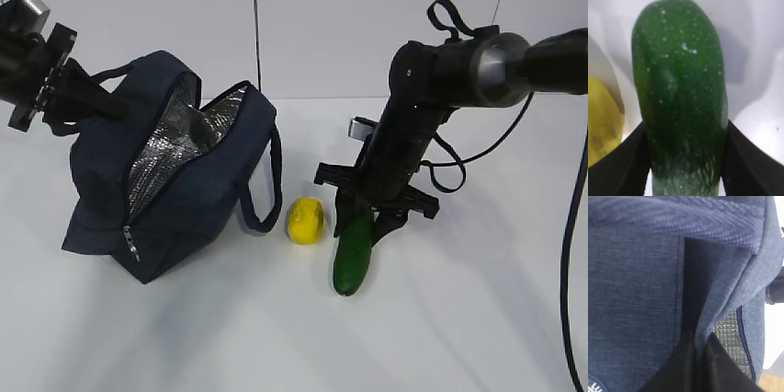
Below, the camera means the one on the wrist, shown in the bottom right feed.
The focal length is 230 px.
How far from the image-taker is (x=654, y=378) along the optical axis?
0.257ft

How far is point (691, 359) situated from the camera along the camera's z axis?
0.091 m

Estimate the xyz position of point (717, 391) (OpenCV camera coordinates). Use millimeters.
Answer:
(10, 29, 69)

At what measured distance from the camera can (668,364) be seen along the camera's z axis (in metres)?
0.087

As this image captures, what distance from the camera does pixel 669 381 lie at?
0.076 m

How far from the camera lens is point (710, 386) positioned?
0.251 feet

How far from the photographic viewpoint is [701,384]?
3.69 inches

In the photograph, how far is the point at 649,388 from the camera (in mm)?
72

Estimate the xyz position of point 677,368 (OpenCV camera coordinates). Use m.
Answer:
(-0.003, 0.027, 0.084)

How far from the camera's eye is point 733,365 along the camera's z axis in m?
0.085

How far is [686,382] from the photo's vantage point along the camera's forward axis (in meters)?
0.075
